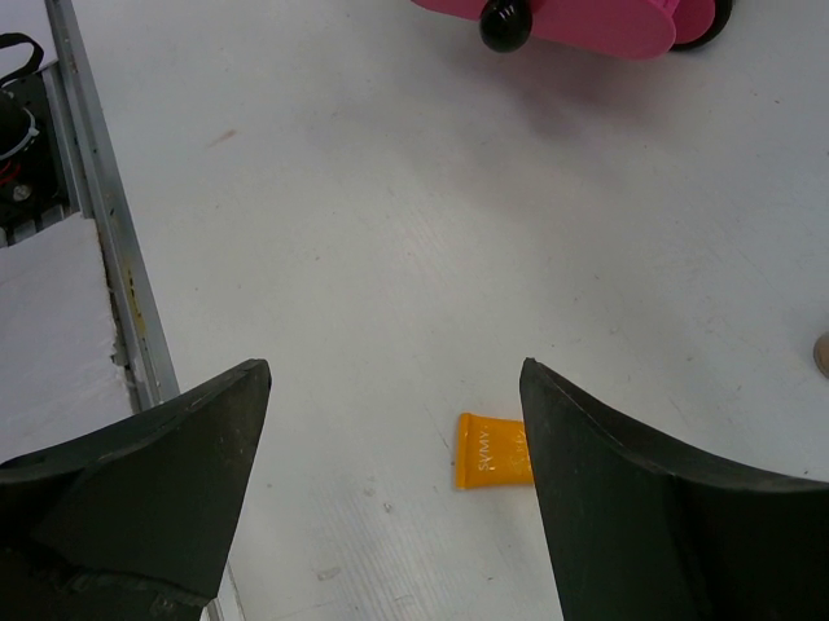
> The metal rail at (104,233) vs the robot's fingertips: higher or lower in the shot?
higher
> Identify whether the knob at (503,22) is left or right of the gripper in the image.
right
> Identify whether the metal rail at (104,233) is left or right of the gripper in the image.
left
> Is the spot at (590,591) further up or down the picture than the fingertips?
down
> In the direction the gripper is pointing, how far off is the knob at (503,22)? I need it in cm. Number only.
22.4
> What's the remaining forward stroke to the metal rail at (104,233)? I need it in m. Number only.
0.263
